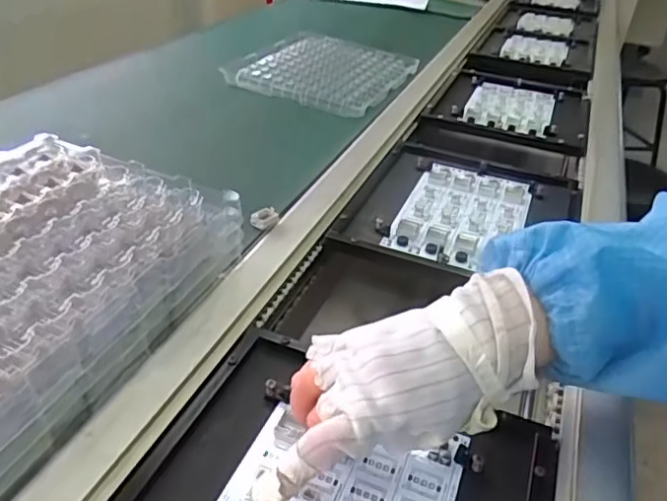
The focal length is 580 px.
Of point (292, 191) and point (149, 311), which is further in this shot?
point (292, 191)

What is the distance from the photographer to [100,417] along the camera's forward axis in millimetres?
370

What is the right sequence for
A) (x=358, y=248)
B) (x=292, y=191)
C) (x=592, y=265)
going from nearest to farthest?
1. (x=592, y=265)
2. (x=358, y=248)
3. (x=292, y=191)

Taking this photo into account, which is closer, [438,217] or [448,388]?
[448,388]

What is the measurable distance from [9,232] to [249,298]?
0.607 feet

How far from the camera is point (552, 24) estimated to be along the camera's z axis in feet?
4.740

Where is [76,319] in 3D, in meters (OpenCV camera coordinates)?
(-0.169, 0.045, 0.380)

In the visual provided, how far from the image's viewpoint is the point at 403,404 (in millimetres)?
307

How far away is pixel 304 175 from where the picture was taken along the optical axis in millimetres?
991

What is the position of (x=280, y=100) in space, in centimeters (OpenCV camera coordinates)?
(-7.8, -22.1, 85.1)

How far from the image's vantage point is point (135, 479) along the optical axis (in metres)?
0.345

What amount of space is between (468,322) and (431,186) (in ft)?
1.207

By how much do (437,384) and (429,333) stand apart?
2.9cm

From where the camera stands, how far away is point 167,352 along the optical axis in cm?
42.3

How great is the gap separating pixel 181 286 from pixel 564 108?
0.758 metres

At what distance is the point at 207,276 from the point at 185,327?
4.3 centimetres

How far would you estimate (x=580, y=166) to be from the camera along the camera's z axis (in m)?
0.793

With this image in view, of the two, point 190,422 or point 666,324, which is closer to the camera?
point 666,324

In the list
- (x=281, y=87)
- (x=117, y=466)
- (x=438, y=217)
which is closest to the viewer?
(x=117, y=466)

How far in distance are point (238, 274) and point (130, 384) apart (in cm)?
14.5

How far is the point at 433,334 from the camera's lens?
12.84 inches

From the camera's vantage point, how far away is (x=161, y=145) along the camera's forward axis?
961 millimetres

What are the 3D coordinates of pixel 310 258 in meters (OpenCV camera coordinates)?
(-0.022, 0.008, 0.560)
